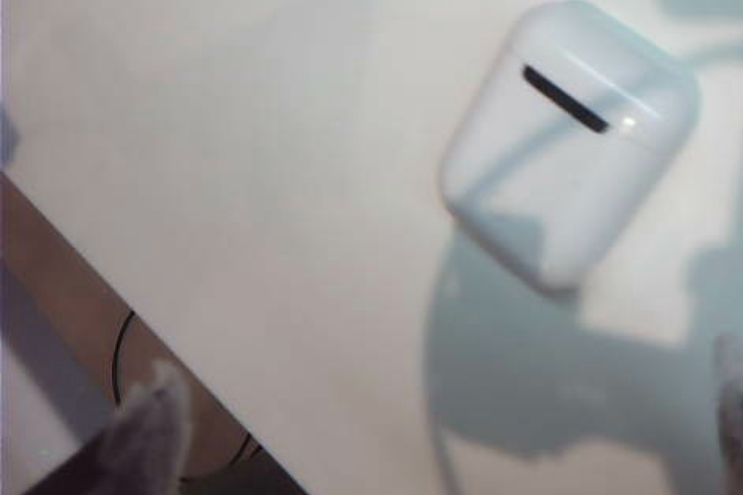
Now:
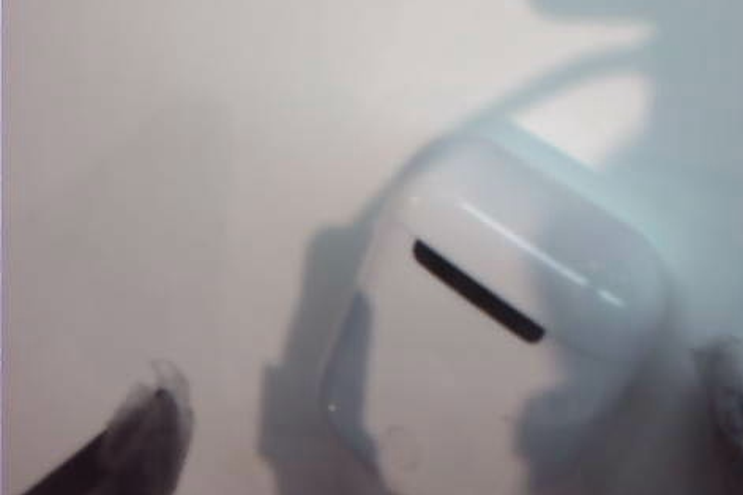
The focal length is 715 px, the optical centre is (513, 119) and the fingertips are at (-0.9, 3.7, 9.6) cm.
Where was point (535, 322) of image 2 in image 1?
[604, 120]
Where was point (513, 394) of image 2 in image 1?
[582, 167]
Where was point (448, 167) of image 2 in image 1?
[553, 19]
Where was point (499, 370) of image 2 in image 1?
[574, 151]
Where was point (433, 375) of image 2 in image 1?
[526, 154]
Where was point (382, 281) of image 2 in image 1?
[497, 90]
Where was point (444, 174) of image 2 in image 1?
[549, 22]
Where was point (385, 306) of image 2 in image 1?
[497, 107]
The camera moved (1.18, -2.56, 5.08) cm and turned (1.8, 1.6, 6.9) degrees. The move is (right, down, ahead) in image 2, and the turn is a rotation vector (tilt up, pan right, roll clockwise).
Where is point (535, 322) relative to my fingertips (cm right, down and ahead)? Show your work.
Match in image 1: (604, 120)
Lens distortion: small
Without the rotation = (604, 120) rotated by (-1.8, -1.6, -6.9) degrees = (585, 133)
Disparity in y = 133 - 322 = -189 px
Pixels from centre = 133 - 119 = 14 px
Depth = (focal length * move down - pixels from centre * move ahead) / disparity = (715 * (-2.56) - 14 * 5.08) / (-189) = (-1830.4 - 71.12) / (-189) = -1901.52 / (-189) = 10.1 cm
Right of the camera = (x - centre x) * depth / focal length = (535 - 513) * 10.1 / 715 = 0.3 cm
Down from the camera = (y - centre y) * depth / focal length = (322 - 119) * 10.1 / 715 = 2.9 cm
From the fingertips = (right, down, depth) - fingertips = (0.3, 2.9, 10.1) - (-0.9, 3.7, 9.6) = (1.2, -0.8, 0.5) cm
Would the fingertips close on that exact spot? maybe
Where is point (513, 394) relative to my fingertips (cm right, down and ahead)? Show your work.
Match in image 1: (582, 167)
Lens distortion: small
Without the rotation = (582, 167) rotated by (-1.8, -1.6, -6.9) degrees = (569, 182)
Disparity in y = 182 - 394 = -212 px
Pixels from centre = 182 - 119 = 63 px
Depth = (focal length * move down - pixels from centre * move ahead) / disparity = (715 * (-2.56) - 63 * 5.08) / (-212) = (-1830.4 - 320.04) / (-212) = -2150.44 / (-212) = 10.1 cm
Right of the camera = (x - centre x) * depth / focal length = (513 - 513) * 10.1 / 715 = 0.0 cm
Down from the camera = (y - centre y) * depth / focal length = (394 - 119) * 10.1 / 715 = 3.9 cm
From the fingertips = (right, down, depth) - fingertips = (0.0, 3.9, 10.1) - (-0.9, 3.7, 9.6) = (0.9, 0.2, 0.5) cm
Would the fingertips close on that exact spot? yes
